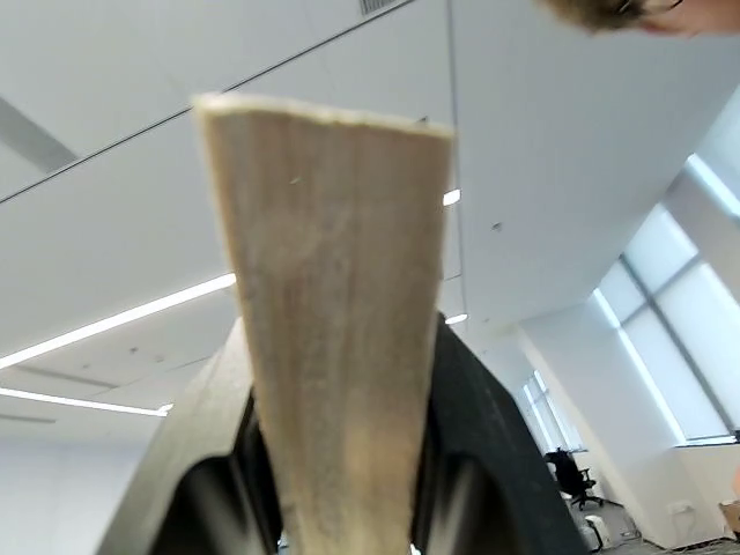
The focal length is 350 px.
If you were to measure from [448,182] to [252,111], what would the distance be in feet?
0.096

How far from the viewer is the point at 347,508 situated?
67 millimetres

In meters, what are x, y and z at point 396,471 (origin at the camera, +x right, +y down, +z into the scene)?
(0.005, 0.033, 0.064)

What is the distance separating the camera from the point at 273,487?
0.066 meters

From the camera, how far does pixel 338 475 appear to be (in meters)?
0.065

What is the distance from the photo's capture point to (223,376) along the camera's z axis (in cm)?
6.4

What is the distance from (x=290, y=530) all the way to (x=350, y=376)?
0.035 m

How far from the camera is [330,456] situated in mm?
63

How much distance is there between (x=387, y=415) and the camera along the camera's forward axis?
6.1cm

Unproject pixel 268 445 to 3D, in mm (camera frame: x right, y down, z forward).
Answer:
(-17, 27, 62)

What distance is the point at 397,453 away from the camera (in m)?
0.063

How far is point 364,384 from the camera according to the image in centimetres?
6.0

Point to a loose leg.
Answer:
[334,289]
